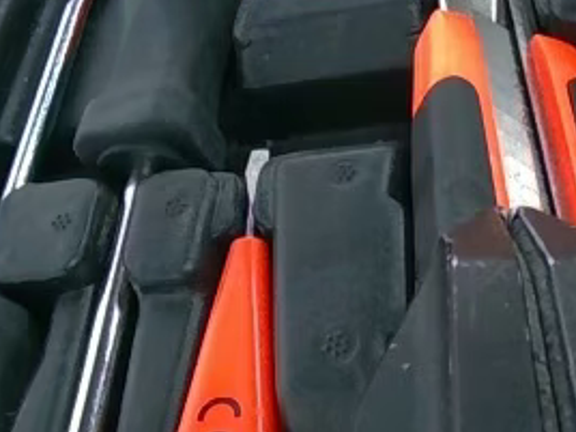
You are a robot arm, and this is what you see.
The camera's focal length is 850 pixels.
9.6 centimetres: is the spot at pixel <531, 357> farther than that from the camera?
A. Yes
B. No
B.
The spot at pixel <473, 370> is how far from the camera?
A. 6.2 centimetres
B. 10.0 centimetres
A.
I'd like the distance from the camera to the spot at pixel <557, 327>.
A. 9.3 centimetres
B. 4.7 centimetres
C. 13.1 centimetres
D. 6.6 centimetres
D.
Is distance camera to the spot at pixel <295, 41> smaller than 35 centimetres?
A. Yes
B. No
A.
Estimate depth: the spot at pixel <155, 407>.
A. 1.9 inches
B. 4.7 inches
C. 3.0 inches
B.
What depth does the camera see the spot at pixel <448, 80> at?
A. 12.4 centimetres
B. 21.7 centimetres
A.
